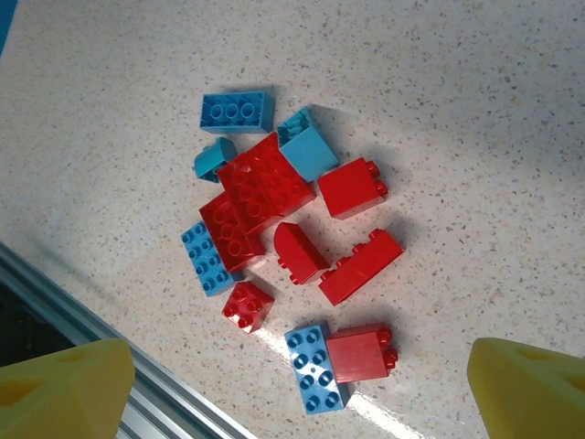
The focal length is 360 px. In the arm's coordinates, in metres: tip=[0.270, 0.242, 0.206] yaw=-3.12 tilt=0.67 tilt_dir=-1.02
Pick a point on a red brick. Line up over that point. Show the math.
Red brick: pixel (361, 354)
Where the gripper would land: (393, 292)
Gap right in the image ~ -0.019 m
Gap up in the image ~ -0.041 m
Image right, in the arm's axes = (cos(yaw), sin(yaw)) = (cos(-3.12), sin(-3.12)) = (-1.000, -0.022)
Image up, in the arm's axes = (-sin(yaw), cos(yaw)) = (0.022, -1.000)
Move = gap right * image right + gap up * image up = -0.019 * (-1.000, -0.022) + (-0.041) * (0.022, -1.000) = (0.018, 0.041) m
Goal = tip + move = (0.270, 0.242) + (0.018, 0.041) = (0.288, 0.283) m
Length of the move = sqrt(0.018**2 + 0.041**2) = 0.045 m
Lined up already (within 0.02 m)? 0.045 >= 0.02, so no
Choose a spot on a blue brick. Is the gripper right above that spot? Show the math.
Blue brick: pixel (315, 369)
Where the gripper would land: (393, 292)
Gap right in the image ~ -0.057 m
Gap up in the image ~ -0.058 m
Image right, in the arm's axes = (cos(yaw), sin(yaw)) = (cos(-3.12), sin(-3.12)) = (-1.000, -0.022)
Image up, in the arm's axes = (-sin(yaw), cos(yaw)) = (0.022, -1.000)
Move = gap right * image right + gap up * image up = -0.057 * (-1.000, -0.022) + (-0.058) * (0.022, -1.000) = (0.056, 0.059) m
Goal = tip + move = (0.270, 0.242) + (0.056, 0.059) = (0.326, 0.301) m
Length of the move = sqrt(0.056**2 + 0.059**2) = 0.081 m
Lined up (within 0.02 m)? 0.081 >= 0.02, so no
